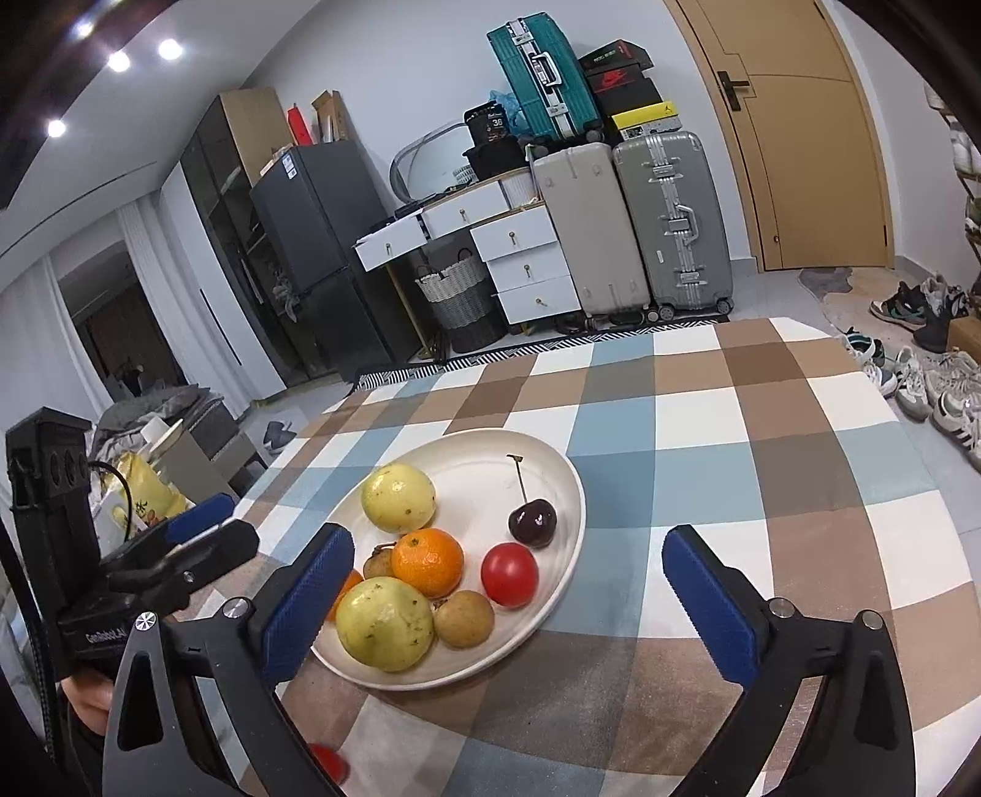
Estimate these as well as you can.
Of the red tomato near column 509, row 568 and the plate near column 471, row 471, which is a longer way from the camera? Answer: plate
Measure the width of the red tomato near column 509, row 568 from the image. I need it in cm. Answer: 3
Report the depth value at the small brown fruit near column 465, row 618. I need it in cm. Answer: 19
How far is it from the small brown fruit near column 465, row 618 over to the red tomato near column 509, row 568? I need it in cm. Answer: 4
